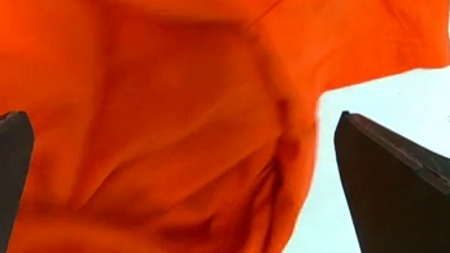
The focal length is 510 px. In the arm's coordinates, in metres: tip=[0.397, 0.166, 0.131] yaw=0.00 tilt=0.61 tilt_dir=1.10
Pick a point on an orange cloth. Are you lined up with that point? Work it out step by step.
Orange cloth: pixel (94, 40)
Where the gripper would land if lowered straight down: (113, 23)
Gap right in the image ≈ -0.011 m
Gap up in the image ≈ -0.007 m
Image right, in the arm's axes = (cos(yaw), sin(yaw)) = (cos(0.00), sin(0.00)) = (1.000, 0.000)
Image up, in the arm's axes = (-sin(yaw), cos(yaw)) = (0.000, 1.000)
Move = gap right × image right + gap up × image up = -0.011 × (1.000, 0.000) + (-0.007) × (0.000, 1.000) = (-0.011, -0.007) m
Goal = tip + move = (0.397, 0.166) + (-0.011, -0.007) = (0.386, 0.159) m
Distance to move = √((-0.011)² + (-0.007)²) = 0.013 m
Lined up (within 0.02 m)? 0.013 < 0.02, so yes
